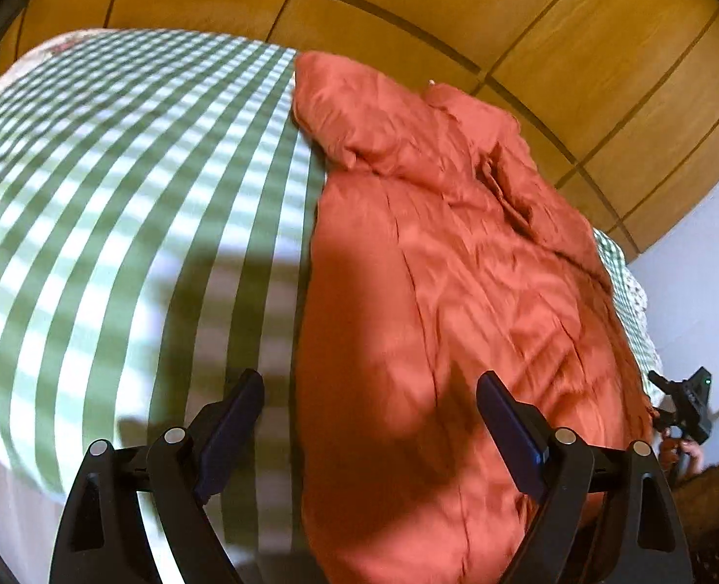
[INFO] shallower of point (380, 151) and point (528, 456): Point (528, 456).
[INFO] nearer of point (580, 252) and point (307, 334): Point (307, 334).
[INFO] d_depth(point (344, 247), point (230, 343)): 4 cm.
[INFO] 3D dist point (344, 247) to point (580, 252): 35 cm.
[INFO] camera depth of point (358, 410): 12 cm.
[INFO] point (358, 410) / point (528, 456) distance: 7 cm.
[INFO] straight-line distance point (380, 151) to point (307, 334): 16 cm.
